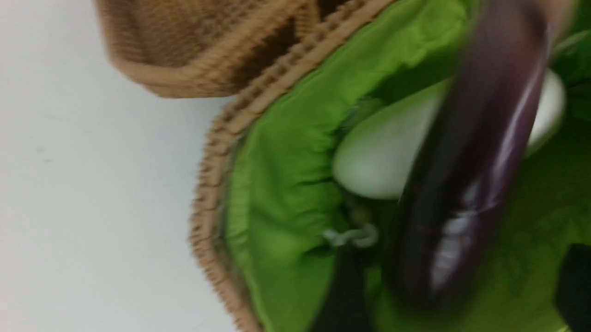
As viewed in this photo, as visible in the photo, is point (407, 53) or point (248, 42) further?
point (407, 53)

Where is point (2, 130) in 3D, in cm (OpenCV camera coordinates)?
(-27.1, -3.8, 38.4)

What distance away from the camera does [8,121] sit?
0.381 m

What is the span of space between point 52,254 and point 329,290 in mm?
373

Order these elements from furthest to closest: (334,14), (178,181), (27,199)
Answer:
(27,199)
(178,181)
(334,14)

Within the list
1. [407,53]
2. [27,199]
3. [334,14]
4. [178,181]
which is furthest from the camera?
[27,199]

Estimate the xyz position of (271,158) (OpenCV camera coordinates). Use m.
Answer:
(-0.013, -0.006, 0.208)

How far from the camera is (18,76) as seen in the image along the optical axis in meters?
0.373

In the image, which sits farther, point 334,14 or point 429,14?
point 429,14

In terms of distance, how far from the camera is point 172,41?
9.49 inches

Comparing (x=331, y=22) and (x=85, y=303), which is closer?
(x=331, y=22)

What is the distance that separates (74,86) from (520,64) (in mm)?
343

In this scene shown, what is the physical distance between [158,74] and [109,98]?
0.534 feet

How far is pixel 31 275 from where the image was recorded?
1.276ft

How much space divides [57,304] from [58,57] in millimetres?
222

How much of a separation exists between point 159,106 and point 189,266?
0.132 m

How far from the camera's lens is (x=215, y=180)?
18.0 centimetres

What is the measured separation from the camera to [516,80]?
0.463 ft

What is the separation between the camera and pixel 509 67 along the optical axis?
141 mm

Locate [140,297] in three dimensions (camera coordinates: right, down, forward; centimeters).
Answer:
(-13.4, 10.8, 35.7)

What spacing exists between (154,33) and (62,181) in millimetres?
195

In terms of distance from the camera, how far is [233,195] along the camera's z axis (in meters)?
0.189

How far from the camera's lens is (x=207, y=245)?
0.185 meters
